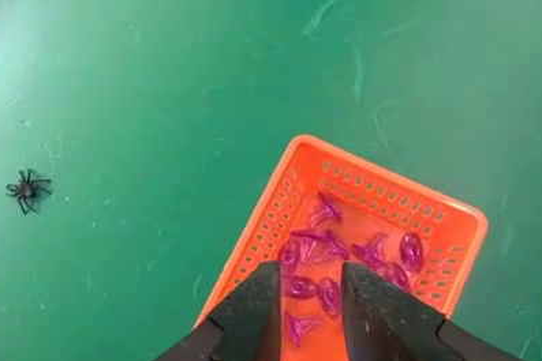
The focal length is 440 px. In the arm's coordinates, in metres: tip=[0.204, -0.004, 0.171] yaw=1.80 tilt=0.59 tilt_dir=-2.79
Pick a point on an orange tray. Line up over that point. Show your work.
Orange tray: at (448, 228)
Spot straight below the gripper: (311, 298)
Offset right in the image ≈ 0.078 m
Offset up in the image ≈ 0.037 m
Image right, in the arm's axes = (cos(yaw), sin(yaw)) = (cos(1.80), sin(1.80)) = (-0.227, 0.974)
Image up, in the arm's axes = (-sin(yaw), cos(yaw)) = (-0.974, -0.227)
Move = offset right × image right + offset up × image up = 0.078 × (-0.227, 0.974) + 0.037 × (-0.974, -0.227) = (-0.054, 0.068) m
Target = tip + move = (0.204, -0.004) + (-0.054, 0.068) = (0.150, 0.064) m
Length of the move = √((-0.054)² + 0.068²) = 0.087 m
Lined up before moving (within 0.02 m)? 0.087 ≥ 0.02, so no
